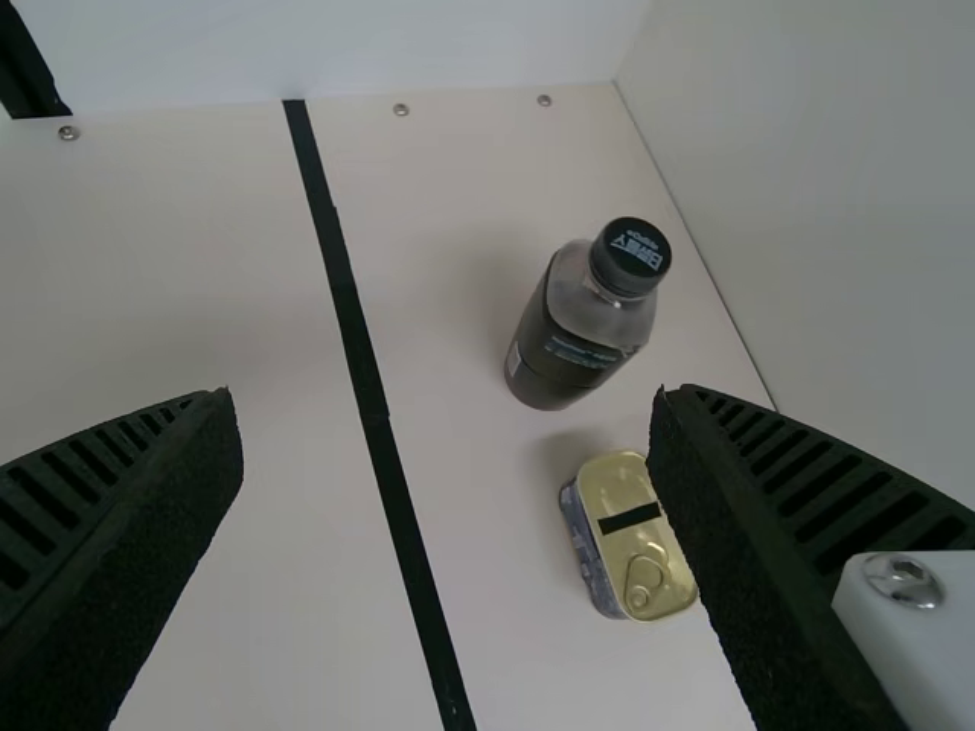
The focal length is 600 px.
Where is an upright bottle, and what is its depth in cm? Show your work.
Position in the image: (579, 322)
Endpoints: (536, 288), (646, 343)
Size in the image = sqrt((646 - 536)**2 + (343 - 288)**2) = 123 px
Real size ~ 7.0 cm
Distance = focal length * real size / size in the image = 600 * 7.0 / 123 = 34.1 cm
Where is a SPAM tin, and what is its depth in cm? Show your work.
Position in the image: (629, 541)
Endpoints: (591, 460), (654, 619)
Size in the image = sqrt((654 - 591)**2 + (619 - 460)**2) = 171 px
Real size ~ 9.9 cm
Distance = focal length * real size / size in the image = 600 * 9.9 / 171 = 34.7 cm
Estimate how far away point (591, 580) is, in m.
0.380
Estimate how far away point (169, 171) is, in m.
0.450
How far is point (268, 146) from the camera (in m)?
0.479
